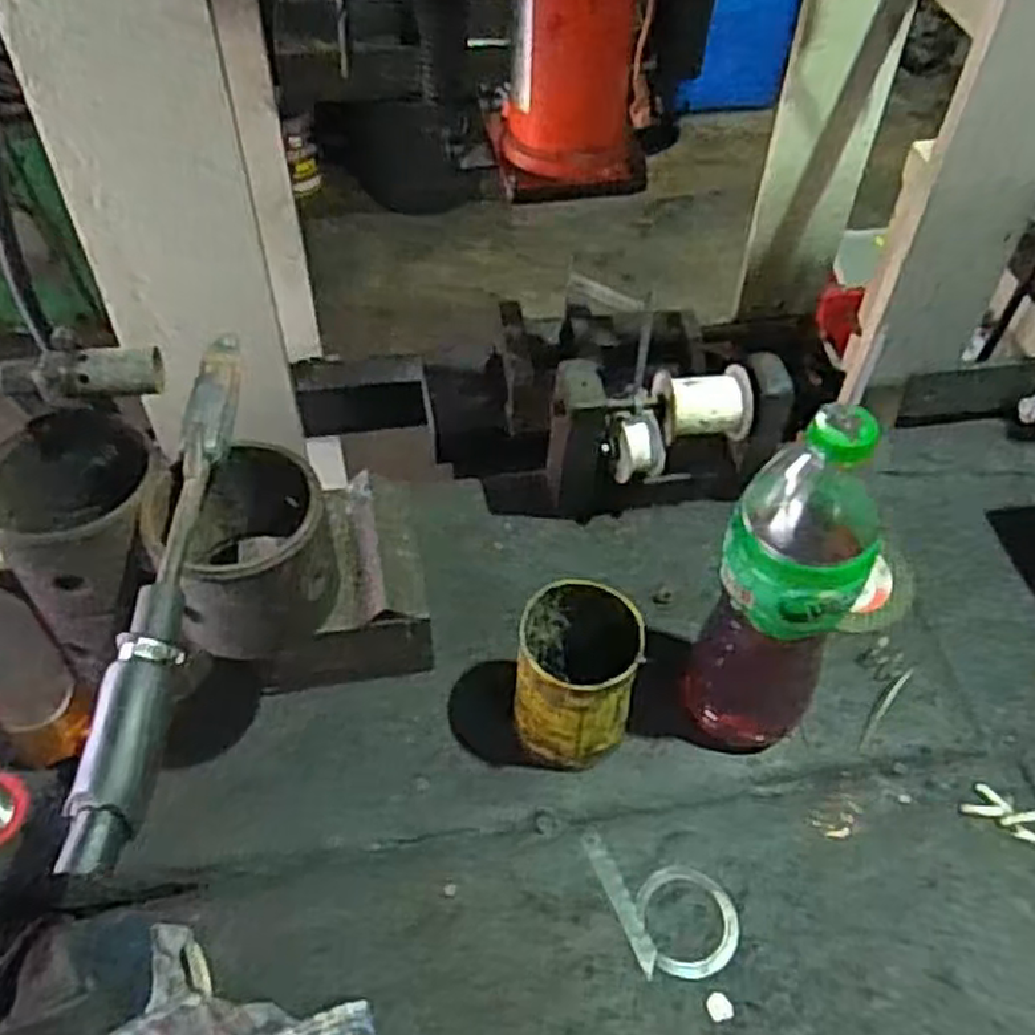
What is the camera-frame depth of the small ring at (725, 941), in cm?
59.6
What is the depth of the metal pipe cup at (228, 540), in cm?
50.7
